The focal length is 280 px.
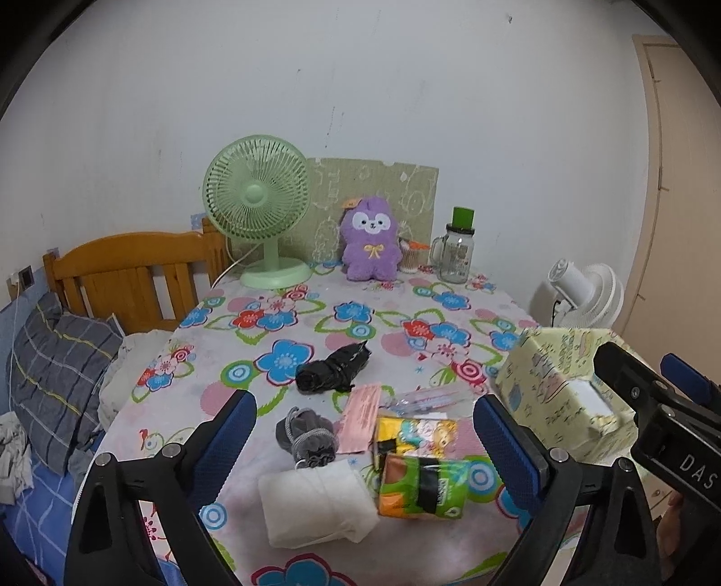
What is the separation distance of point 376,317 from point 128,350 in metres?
0.593

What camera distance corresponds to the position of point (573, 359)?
12.08 inches

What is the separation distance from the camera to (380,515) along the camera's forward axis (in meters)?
0.192

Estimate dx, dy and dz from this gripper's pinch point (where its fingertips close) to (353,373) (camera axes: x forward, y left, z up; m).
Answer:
(0.213, 0.012, -0.039)

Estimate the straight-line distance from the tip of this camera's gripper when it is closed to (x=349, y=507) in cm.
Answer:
12.5

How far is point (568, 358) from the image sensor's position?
30.5cm

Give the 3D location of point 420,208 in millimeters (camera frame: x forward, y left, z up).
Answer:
(714, -158, 294)

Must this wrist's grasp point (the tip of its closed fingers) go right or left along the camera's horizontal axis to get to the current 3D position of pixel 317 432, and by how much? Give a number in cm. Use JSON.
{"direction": "left", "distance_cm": 4.0}

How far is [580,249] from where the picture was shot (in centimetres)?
80.1

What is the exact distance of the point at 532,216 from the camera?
738 millimetres

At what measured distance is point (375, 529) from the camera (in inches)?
7.12

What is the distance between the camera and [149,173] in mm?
550

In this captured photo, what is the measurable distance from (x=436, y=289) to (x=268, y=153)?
46.1 cm

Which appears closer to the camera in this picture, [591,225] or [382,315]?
[382,315]

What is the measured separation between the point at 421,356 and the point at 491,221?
57.4 cm

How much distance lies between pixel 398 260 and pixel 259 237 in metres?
0.326

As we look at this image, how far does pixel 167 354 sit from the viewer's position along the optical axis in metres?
0.348

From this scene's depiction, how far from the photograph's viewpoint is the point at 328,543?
166 millimetres

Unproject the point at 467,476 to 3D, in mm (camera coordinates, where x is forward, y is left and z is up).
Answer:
(192, -87, -134)

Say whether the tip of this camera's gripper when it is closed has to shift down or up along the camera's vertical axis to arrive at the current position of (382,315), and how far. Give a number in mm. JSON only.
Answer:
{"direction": "up", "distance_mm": 34}

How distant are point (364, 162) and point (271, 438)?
65.7 centimetres

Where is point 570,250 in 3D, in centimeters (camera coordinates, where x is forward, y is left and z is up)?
(80.2, -77.2, 24.0)

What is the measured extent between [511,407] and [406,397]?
134 mm

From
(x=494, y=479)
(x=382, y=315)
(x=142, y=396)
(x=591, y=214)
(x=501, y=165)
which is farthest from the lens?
(x=591, y=214)

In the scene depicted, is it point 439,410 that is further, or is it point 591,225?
point 591,225

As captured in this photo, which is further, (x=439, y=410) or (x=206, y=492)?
(x=439, y=410)

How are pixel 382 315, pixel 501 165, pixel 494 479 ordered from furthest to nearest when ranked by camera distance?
pixel 501 165 → pixel 382 315 → pixel 494 479
